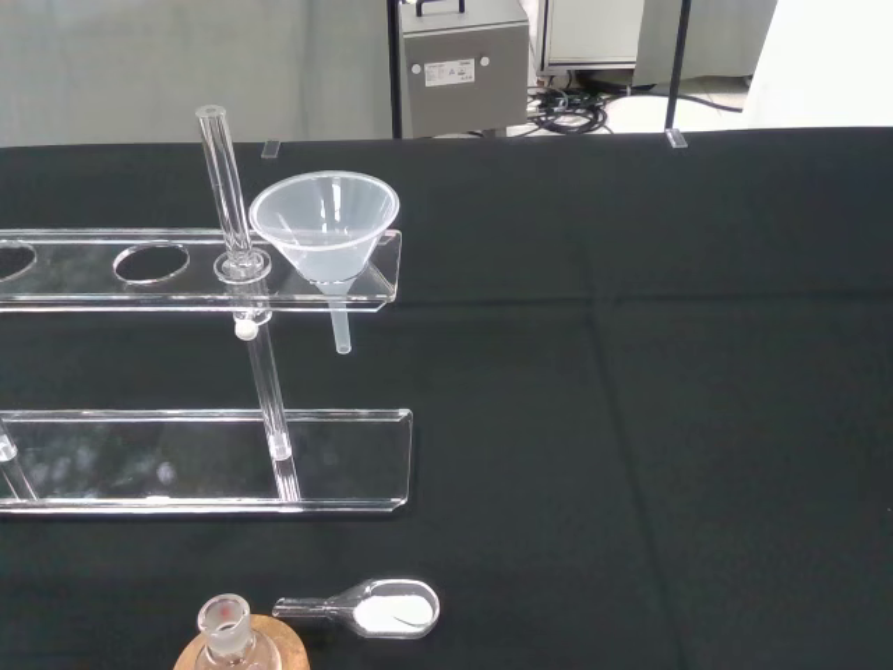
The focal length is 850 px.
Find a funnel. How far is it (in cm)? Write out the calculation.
Pixel: (324, 219)
Edges: (302, 274), (399, 208)
Size in pixels = √((399 - 302)² + (274 - 208)²) = 117 px
True size ≈ 7.0 cm
Depth = focal length · true size / size in pixels = 850 · 7.0 / 117 = 50.9 cm
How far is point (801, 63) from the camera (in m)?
1.453
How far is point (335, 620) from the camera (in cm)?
55.1
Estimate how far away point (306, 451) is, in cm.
66.1
